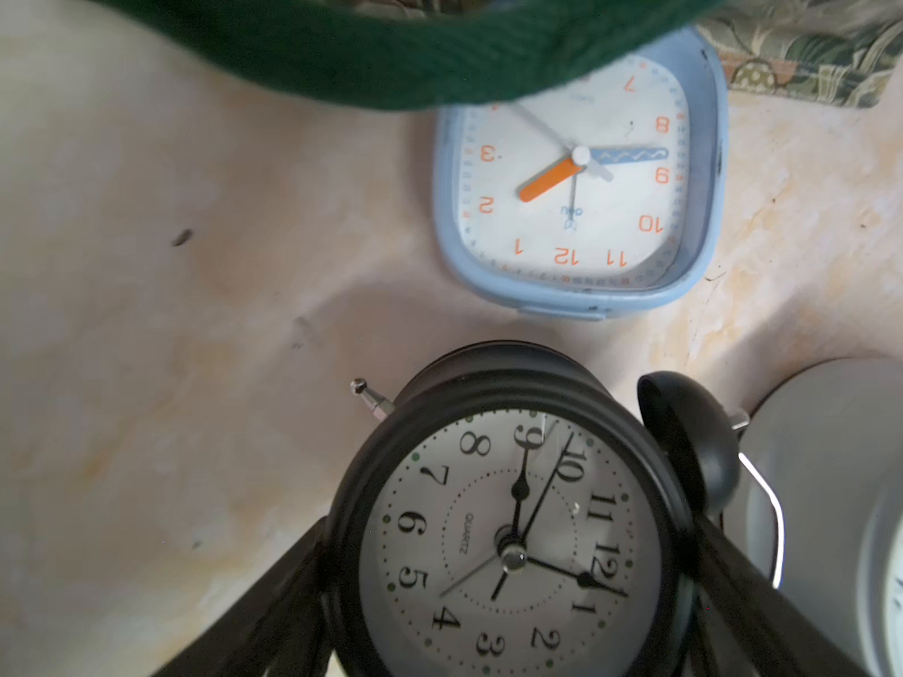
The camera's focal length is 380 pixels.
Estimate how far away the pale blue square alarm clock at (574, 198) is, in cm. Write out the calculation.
Physical size ≈ 9.5 cm
Edge pixels: (440, 244), (726, 148)
Size in pixels = sqrt((726 - 440)^2 + (244 - 148)^2) = 302 px
Depth = focal length * physical size / size in pixels = 380 * 9.5 / 302 = 12.0 cm
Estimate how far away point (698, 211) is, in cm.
12.3
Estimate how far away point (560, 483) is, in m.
0.084
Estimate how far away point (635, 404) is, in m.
0.151
